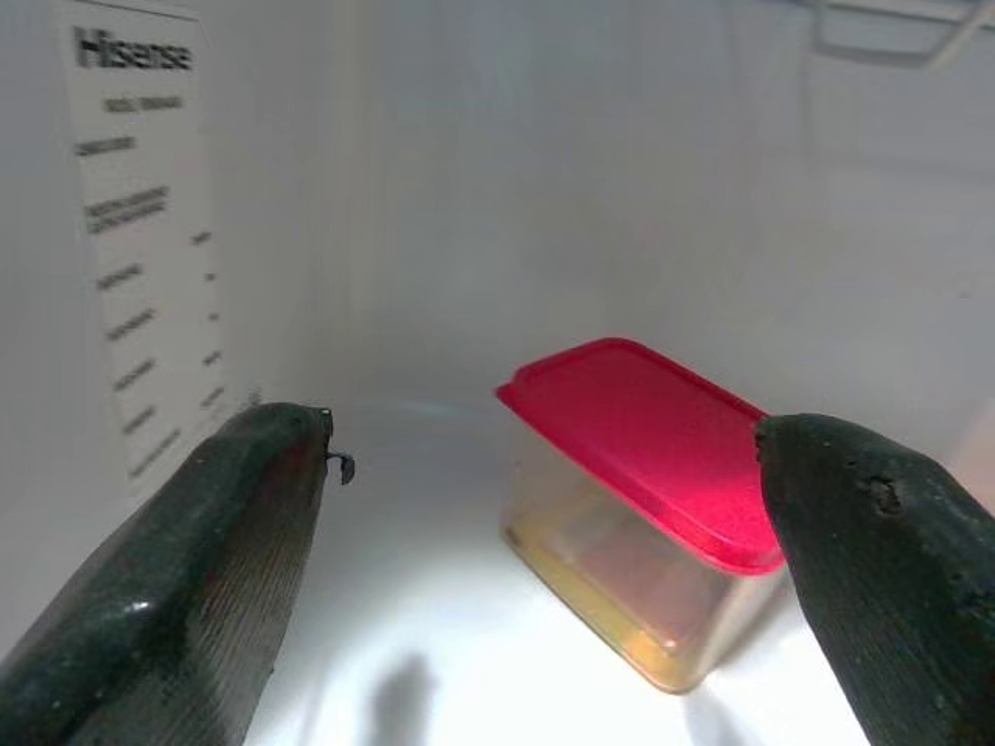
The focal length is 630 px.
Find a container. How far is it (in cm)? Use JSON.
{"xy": [638, 513], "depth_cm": 16.7}
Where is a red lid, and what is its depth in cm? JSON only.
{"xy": [644, 423], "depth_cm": 18.7}
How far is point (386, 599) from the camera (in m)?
0.201
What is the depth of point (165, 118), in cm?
13.0
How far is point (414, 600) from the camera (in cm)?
20.2
